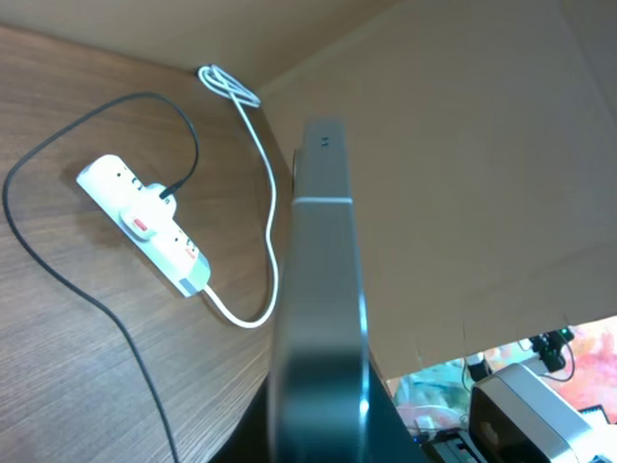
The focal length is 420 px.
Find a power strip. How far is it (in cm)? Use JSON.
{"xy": [140, 212], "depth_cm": 47.7}
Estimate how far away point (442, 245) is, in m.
0.929
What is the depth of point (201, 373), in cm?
53.4
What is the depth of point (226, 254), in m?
0.676
